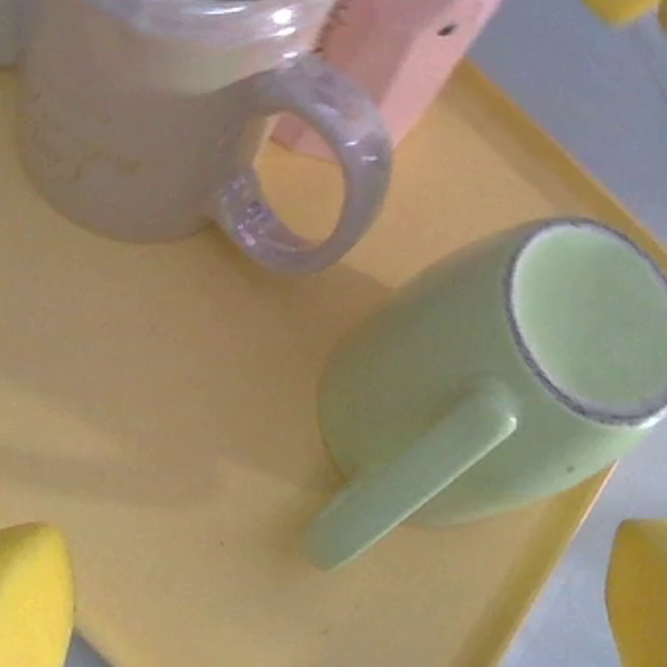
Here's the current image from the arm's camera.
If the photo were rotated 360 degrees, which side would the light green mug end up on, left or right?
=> right
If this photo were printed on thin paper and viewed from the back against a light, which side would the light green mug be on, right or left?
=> left
